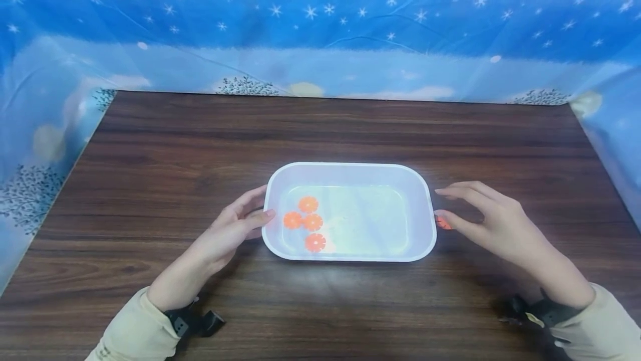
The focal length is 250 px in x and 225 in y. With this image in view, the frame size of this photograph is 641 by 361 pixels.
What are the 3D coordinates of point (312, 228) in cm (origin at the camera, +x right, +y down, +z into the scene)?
(-2.0, 8.4, 41.1)

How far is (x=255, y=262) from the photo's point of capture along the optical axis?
0.386 metres

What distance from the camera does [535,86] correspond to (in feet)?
1.700

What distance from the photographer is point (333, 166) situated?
41.5 cm

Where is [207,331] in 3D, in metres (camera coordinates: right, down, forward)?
(-0.150, 0.213, 0.322)

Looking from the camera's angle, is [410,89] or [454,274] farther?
[410,89]

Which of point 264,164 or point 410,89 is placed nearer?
point 264,164

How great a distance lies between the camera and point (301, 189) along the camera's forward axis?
1.407ft

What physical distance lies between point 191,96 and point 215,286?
0.431m

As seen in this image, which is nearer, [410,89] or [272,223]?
[272,223]

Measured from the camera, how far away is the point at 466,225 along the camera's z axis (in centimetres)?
31.0

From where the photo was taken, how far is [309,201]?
438 millimetres

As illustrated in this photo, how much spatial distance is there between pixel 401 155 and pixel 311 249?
25.6 centimetres

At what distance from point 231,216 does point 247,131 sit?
232 mm

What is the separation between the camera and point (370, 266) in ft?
1.295

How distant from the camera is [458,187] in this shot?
0.325m

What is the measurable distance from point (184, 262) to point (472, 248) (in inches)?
16.34

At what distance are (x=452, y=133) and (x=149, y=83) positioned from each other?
635 millimetres

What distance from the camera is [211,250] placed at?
28.9 cm

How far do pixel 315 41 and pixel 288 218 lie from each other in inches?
13.51

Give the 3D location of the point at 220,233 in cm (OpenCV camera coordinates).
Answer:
(-12.4, 6.8, 29.8)
